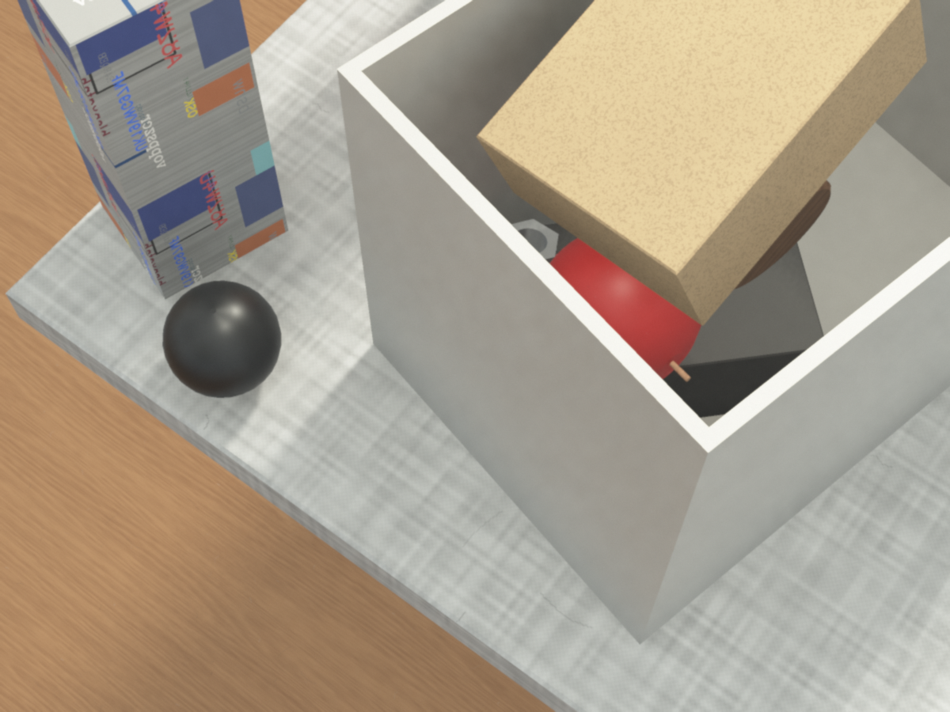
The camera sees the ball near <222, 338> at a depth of 68.3 cm.
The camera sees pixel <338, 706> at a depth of 141.6 cm.
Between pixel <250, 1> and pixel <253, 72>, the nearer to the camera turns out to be pixel <253, 72>.
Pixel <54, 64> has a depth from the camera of 64.1 cm.
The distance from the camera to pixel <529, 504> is 68.3 cm.
